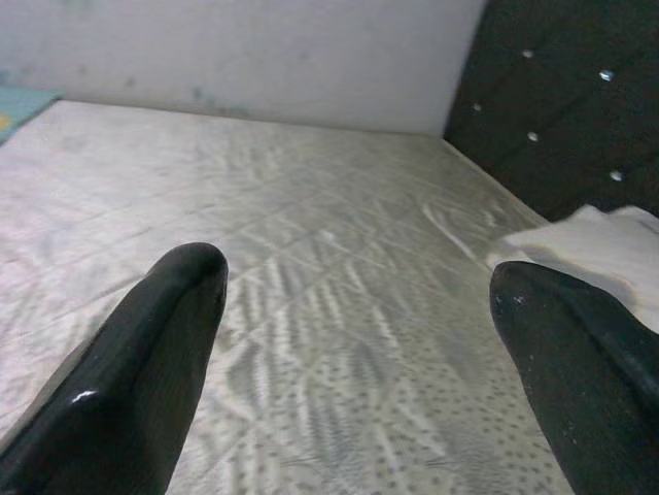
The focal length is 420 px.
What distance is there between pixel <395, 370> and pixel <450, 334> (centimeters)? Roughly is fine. 13 centimeters
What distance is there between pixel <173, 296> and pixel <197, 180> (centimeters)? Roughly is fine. 88 centimeters
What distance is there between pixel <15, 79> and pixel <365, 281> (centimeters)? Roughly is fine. 112 centimeters
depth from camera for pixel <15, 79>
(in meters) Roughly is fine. 1.12 meters
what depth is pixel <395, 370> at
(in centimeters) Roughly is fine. 56 centimeters
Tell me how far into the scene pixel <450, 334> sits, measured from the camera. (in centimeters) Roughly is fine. 65 centimeters
